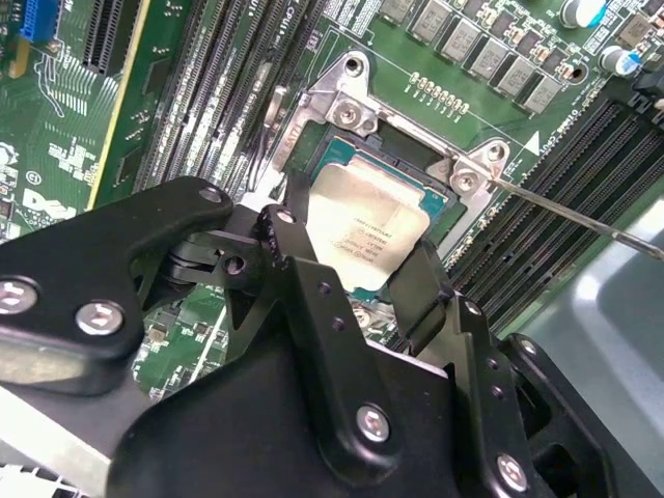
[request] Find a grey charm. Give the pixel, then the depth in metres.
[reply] I can't spot any grey charm.
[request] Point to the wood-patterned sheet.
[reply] I can't answer that: there isn't a wood-patterned sheet in the photo.
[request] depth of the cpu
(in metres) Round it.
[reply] Maybe 0.15 meters.
